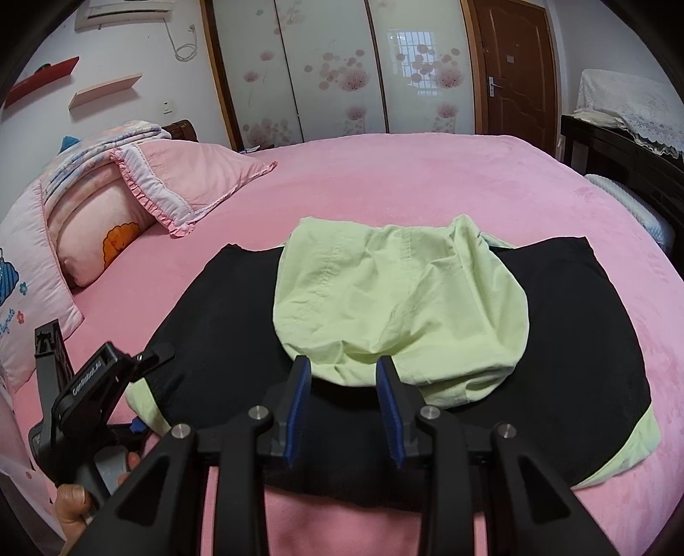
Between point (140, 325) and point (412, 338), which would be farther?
point (140, 325)

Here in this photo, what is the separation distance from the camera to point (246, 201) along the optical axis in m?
0.647

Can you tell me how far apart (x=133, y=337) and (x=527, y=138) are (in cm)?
316.0

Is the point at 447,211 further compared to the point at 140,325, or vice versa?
the point at 447,211

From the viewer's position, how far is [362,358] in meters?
0.179

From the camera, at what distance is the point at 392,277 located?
0.266 m

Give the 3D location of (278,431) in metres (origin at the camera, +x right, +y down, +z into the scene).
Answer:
(-0.020, 0.042, 0.070)

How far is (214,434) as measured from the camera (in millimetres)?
68

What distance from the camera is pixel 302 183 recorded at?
663 mm

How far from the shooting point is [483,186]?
486mm

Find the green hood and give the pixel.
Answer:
(397, 299)

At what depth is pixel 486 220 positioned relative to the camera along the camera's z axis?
0.368 metres

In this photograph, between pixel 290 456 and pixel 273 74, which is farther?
pixel 273 74

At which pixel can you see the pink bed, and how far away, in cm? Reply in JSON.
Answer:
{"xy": [427, 184], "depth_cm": 52.3}

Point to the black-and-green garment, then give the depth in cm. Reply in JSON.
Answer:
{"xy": [240, 307], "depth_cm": 28.4}

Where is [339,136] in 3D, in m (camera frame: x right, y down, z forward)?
(-0.022, -1.279, 1.839)

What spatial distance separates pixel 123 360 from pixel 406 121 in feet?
6.994

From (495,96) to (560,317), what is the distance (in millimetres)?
2729

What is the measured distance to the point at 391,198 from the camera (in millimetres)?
483

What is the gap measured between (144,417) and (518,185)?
77.2 centimetres
